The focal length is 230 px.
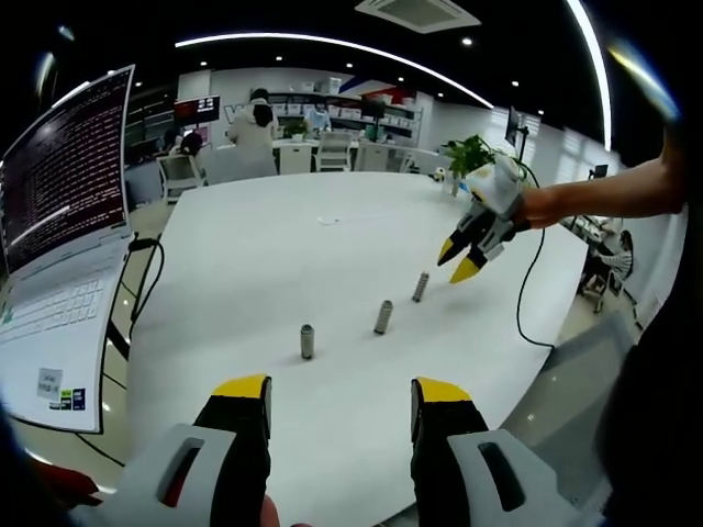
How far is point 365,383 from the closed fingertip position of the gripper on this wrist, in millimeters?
162

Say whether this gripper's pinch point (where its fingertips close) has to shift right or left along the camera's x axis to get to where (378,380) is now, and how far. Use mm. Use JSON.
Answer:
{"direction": "right", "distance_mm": 36}

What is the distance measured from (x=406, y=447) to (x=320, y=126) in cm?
460.0

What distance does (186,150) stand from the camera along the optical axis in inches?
59.22

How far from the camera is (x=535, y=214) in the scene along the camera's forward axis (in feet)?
0.81

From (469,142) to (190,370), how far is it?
1133mm

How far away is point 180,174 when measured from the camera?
1747mm

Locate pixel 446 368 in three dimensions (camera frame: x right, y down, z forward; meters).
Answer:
(0.138, 0.130, 0.281)

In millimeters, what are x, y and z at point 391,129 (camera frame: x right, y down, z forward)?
(1242, -3989, 5404)

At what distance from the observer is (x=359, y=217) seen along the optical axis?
2.183ft

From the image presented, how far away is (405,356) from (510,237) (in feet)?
0.75

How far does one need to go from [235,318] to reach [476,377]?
36.1 centimetres

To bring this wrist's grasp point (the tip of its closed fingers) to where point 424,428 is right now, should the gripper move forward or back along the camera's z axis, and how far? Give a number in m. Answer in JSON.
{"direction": "back", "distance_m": 0.051}

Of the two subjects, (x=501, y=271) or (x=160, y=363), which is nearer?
(x=160, y=363)

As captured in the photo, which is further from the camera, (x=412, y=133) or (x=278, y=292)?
(x=412, y=133)

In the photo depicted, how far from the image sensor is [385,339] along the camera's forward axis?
0.32 metres

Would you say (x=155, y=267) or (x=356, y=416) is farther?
(x=155, y=267)

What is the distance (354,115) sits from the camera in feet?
15.87

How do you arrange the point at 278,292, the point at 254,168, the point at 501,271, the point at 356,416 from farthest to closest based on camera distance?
the point at 254,168
the point at 501,271
the point at 278,292
the point at 356,416

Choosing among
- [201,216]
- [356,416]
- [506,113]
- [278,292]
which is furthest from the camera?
[506,113]

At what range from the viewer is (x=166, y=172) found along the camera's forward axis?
1700 mm

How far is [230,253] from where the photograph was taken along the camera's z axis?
1.500ft

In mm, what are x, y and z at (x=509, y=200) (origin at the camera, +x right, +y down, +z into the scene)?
(217, -98, 243)

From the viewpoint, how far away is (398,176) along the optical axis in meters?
1.27

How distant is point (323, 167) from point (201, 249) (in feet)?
9.15

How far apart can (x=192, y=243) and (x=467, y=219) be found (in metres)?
0.59

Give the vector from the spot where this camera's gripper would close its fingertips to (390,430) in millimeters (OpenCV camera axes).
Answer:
(45, 113, 94)
